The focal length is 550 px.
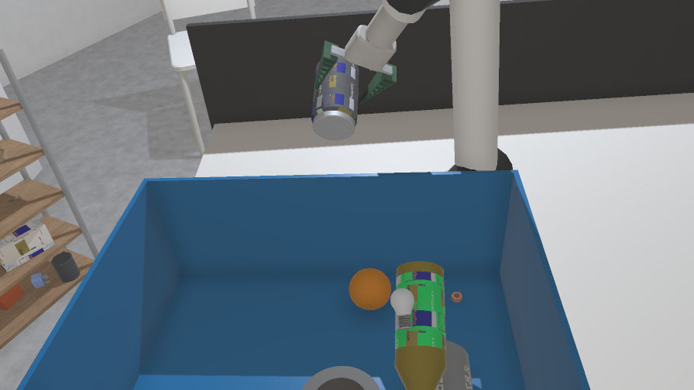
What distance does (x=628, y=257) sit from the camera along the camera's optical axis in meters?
0.984

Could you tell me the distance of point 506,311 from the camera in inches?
35.49

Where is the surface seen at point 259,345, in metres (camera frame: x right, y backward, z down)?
(-0.142, -0.882, 0.243)

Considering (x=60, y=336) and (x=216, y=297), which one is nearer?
(x=60, y=336)

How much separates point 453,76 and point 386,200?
22.2 cm

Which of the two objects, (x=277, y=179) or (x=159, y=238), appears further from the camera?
(x=159, y=238)

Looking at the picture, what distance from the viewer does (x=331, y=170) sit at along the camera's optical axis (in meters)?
1.268

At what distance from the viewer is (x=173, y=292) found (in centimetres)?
98.7

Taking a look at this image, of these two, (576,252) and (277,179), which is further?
(576,252)

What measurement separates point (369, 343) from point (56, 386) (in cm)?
44.1

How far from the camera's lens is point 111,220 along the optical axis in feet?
7.231

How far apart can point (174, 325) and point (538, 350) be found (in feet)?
1.913

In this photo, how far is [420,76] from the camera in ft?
4.615

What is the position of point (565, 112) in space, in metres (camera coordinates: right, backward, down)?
(0.561, -1.404, -0.212)

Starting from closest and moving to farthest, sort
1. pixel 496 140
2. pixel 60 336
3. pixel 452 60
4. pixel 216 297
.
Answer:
pixel 60 336
pixel 452 60
pixel 496 140
pixel 216 297

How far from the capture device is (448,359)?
74.1 centimetres

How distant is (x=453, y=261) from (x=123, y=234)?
1.779ft

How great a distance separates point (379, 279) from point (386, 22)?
0.417 metres

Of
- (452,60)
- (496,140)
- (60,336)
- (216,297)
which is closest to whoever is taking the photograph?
(60,336)

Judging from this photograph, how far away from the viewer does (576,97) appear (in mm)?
1445

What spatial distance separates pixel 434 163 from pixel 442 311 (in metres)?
0.588

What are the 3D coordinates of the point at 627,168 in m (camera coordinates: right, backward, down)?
(0.613, -1.196, -0.058)

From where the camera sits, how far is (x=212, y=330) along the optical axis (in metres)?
0.914
